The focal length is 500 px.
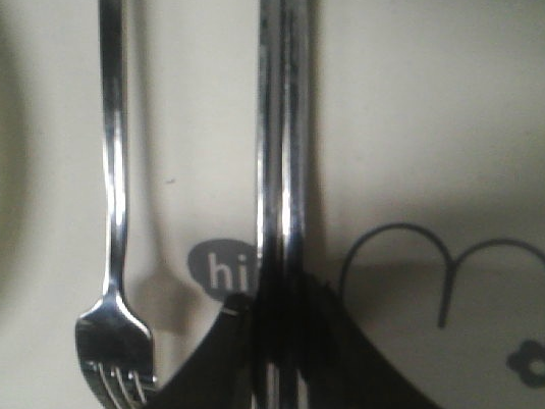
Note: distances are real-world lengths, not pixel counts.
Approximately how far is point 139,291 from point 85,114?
0.052 m

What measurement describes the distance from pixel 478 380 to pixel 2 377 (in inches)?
5.85

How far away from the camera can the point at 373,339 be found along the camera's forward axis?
0.125 meters

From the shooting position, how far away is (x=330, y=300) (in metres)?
0.108

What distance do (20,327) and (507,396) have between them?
14.2 cm

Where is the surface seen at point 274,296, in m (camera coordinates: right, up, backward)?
(0.001, -0.023, -0.126)

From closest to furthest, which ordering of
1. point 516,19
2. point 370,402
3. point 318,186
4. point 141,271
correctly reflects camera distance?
point 370,402, point 516,19, point 318,186, point 141,271

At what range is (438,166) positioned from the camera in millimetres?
112

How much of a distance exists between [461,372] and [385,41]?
78 millimetres

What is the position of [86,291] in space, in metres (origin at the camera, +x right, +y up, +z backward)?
(-0.056, -0.026, -0.151)

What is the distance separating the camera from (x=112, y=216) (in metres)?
0.141

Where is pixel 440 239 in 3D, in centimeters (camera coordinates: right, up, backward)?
(3.8, -0.8, -11.5)

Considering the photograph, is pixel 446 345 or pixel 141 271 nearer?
pixel 446 345

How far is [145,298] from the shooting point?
0.474 ft

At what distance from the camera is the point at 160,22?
4.98 inches

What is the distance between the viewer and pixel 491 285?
113 mm

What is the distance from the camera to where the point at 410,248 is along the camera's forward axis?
4.64 inches

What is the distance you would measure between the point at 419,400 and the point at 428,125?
0.061 m

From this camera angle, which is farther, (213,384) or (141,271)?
(141,271)

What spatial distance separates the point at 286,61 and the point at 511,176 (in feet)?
0.183

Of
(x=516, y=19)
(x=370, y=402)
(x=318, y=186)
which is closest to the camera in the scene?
(x=370, y=402)

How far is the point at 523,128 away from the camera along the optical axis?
105mm
